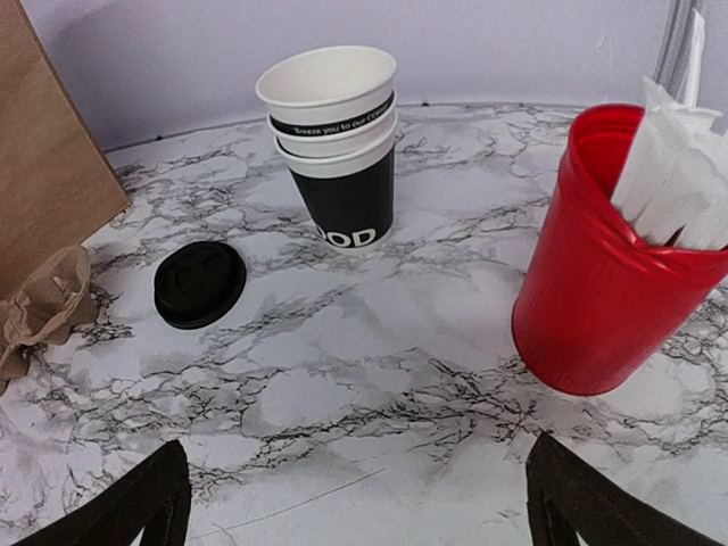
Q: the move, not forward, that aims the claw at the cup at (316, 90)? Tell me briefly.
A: Go 27 mm left and 89 mm up.
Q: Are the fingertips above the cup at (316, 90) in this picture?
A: No.
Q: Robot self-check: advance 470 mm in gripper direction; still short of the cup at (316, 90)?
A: no
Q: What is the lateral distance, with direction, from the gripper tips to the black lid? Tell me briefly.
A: Should be 129 mm left.
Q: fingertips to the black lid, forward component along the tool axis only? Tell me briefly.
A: 218 mm more.
